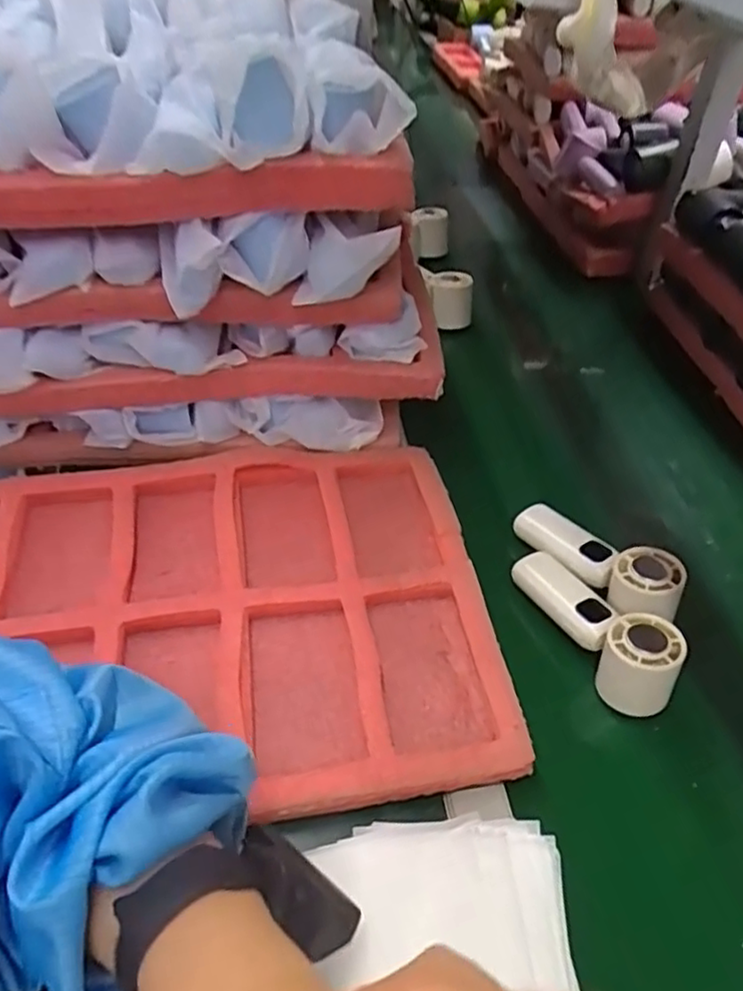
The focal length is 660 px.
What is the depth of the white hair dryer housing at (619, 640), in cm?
51.5
